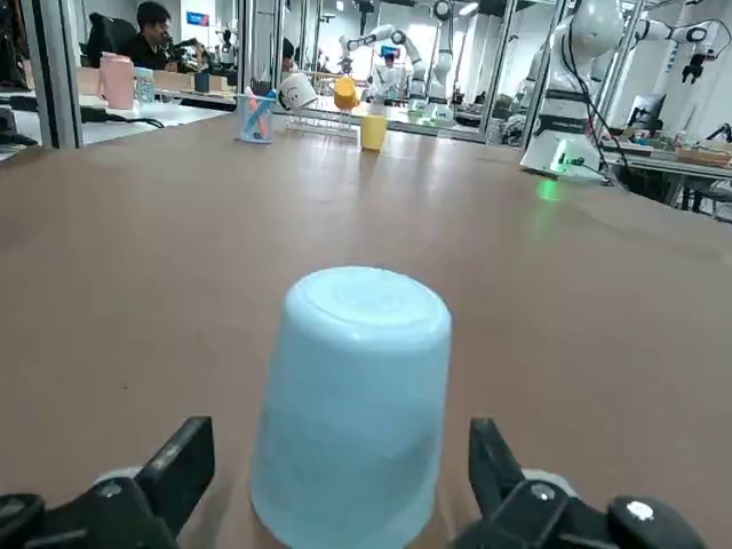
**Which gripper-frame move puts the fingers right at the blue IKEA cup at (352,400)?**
It needs 0.004 m to the right, 0.018 m up and 0.021 m back.

